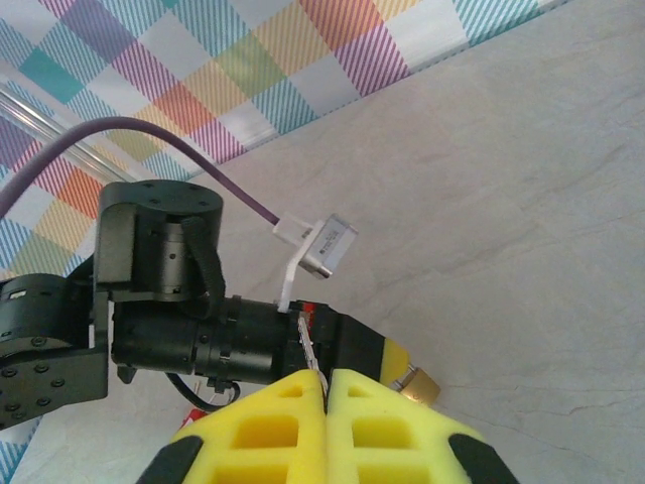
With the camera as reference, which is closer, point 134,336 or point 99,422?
point 134,336

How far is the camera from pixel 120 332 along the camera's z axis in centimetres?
23.7

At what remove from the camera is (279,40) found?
59.2cm

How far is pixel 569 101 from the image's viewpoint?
0.387 meters

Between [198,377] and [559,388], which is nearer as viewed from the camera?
[559,388]

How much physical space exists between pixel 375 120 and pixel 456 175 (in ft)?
0.624

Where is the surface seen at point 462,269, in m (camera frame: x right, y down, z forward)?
(0.131, 0.024, 0.358)

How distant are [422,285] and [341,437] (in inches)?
12.79

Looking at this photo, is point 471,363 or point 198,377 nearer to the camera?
point 471,363

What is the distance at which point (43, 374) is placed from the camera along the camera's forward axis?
0.202 metres

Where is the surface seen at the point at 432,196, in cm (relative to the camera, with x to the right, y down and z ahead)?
(12.4, -5.1, 42.7)

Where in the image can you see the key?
[307, 348]

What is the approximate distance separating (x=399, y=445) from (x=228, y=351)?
0.633 ft

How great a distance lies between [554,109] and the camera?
39.3cm

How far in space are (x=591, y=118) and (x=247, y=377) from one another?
376 mm

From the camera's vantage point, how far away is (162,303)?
0.808 feet

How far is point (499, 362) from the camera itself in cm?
29.8

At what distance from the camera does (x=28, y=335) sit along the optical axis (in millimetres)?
199
